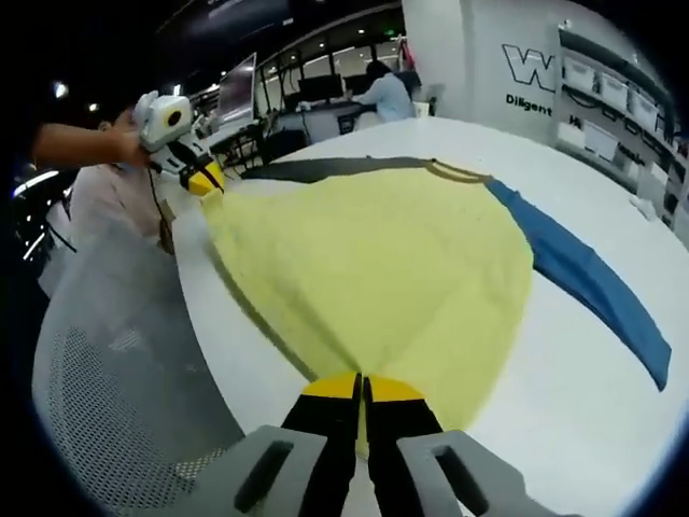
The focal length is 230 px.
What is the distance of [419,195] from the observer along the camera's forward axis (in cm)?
30.9

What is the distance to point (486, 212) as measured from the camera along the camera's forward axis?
0.267m

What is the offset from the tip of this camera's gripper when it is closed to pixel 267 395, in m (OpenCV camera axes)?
(-0.079, 0.041, 0.017)

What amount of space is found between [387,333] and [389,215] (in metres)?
0.163

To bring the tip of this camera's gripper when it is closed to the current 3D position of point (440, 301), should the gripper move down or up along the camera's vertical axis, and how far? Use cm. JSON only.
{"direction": "up", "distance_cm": 2.9}

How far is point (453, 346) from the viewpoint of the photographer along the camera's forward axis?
149 millimetres

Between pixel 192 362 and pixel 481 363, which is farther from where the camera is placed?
pixel 192 362

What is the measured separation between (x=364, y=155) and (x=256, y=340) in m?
0.455

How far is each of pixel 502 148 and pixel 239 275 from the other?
0.730 meters

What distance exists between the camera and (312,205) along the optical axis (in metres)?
0.315

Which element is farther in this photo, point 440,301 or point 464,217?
point 464,217

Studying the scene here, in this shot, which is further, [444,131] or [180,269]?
[444,131]

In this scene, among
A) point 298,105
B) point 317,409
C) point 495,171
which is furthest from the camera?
point 298,105

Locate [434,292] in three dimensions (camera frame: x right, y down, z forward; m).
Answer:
(0.066, 0.020, 0.187)

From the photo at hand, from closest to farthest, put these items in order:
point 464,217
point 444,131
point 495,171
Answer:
point 464,217 < point 495,171 < point 444,131

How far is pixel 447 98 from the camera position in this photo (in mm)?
1792

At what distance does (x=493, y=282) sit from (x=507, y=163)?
0.420m

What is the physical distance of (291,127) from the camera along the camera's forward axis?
2.253 metres

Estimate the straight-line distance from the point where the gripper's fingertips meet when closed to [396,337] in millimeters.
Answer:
36

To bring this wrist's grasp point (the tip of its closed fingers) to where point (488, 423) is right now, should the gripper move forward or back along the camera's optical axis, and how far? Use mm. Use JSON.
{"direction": "back", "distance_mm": 19}

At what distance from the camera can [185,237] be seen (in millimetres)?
342

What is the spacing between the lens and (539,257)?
199 mm

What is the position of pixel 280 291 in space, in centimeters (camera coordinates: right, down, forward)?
(-6.9, 2.0, 19.6)

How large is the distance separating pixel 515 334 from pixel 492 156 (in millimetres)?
488

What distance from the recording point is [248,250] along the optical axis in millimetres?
227

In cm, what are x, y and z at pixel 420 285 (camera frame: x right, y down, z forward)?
(5.5, 1.5, 19.4)

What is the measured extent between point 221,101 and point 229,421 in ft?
3.287
